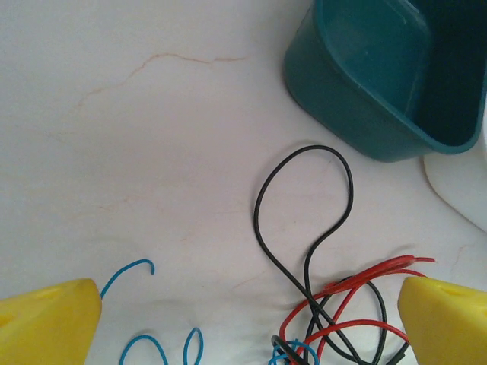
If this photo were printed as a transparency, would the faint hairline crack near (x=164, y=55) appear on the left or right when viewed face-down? right
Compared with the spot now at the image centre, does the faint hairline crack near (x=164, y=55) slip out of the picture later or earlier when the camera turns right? earlier
